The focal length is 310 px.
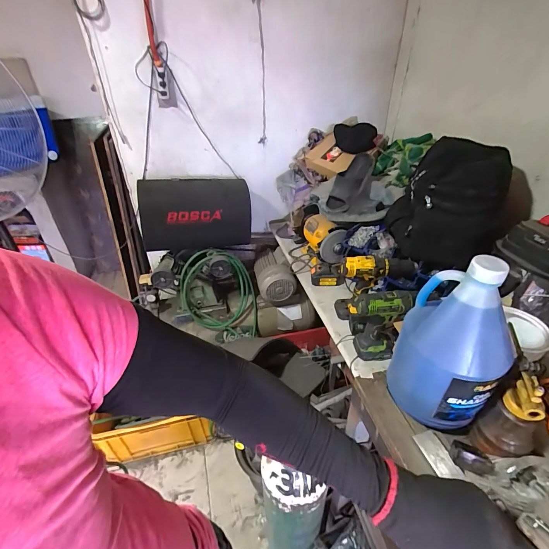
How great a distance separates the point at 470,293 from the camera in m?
0.400

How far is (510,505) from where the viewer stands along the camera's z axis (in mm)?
403

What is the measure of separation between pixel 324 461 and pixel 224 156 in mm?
1536

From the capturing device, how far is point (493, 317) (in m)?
0.391

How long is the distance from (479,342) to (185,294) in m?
1.376

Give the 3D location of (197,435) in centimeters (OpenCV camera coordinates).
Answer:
(-36.9, 76.8, 147.9)

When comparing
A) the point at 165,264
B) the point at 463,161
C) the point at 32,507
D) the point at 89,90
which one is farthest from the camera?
the point at 89,90

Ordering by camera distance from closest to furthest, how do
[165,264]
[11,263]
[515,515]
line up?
[11,263]
[515,515]
[165,264]

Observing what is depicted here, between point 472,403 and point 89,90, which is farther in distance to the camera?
point 89,90

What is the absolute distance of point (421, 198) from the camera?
3.350ft

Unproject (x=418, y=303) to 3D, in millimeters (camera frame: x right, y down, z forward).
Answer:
(226, 46, 484)

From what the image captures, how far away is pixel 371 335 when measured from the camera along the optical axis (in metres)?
0.936

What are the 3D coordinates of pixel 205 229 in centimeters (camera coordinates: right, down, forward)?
(-32.3, -20.9, 143.8)

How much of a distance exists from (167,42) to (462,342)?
147.6cm

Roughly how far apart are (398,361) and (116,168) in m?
1.575

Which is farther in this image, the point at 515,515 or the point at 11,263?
the point at 515,515

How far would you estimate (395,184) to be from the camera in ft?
4.108

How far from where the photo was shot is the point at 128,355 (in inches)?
10.39

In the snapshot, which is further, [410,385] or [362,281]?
[362,281]

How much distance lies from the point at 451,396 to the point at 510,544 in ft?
0.514

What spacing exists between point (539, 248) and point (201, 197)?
1317 millimetres

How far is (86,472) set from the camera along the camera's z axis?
220 millimetres

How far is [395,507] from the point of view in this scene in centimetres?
32.1
